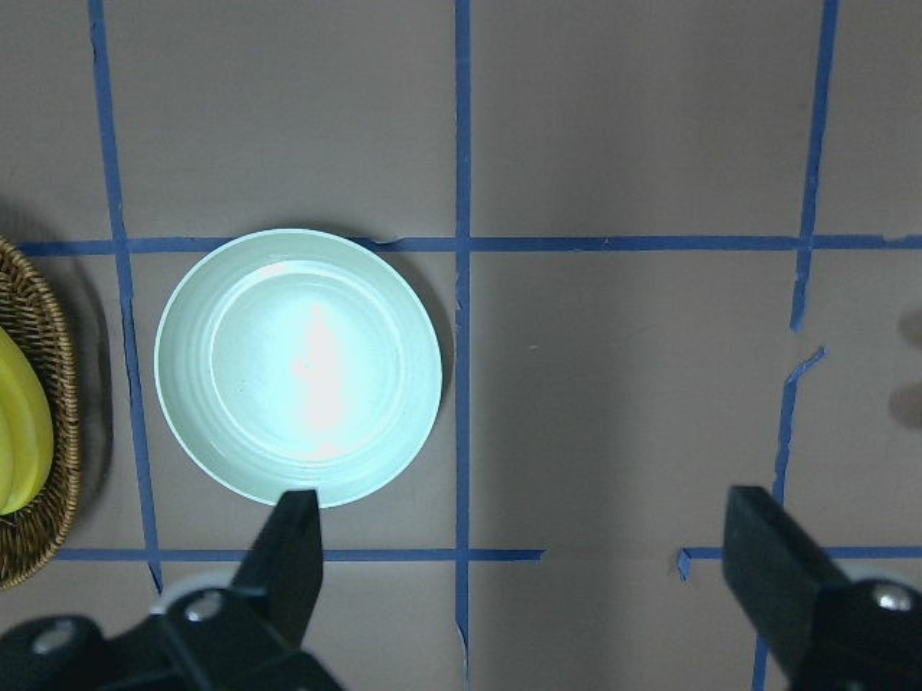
I want to know the distance between the gripper fingertips and the pale mint-green plate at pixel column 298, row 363. Measure in centimeters. 34.3 cm
